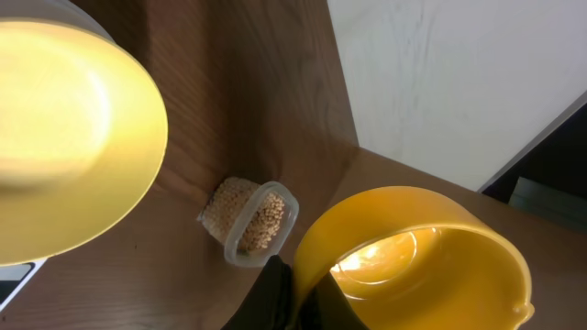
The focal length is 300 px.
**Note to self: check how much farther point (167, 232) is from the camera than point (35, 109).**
roughly 202 mm

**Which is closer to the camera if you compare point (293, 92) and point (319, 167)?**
point (293, 92)

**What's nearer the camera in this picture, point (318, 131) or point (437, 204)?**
point (437, 204)

